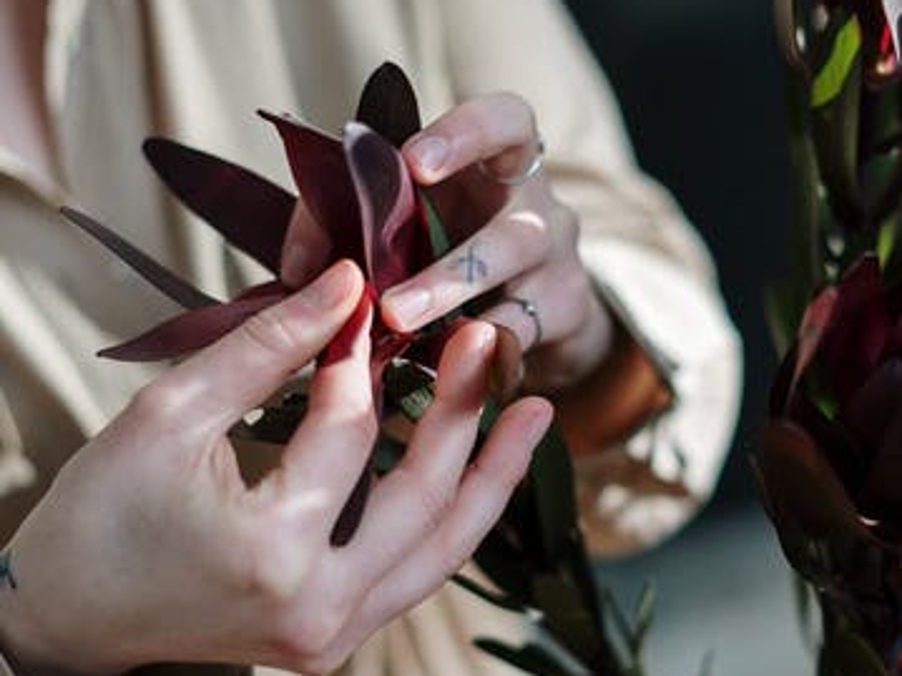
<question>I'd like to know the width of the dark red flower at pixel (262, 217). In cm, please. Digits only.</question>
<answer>12.5</answer>
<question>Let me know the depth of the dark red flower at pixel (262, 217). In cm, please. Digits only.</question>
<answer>98.2</answer>
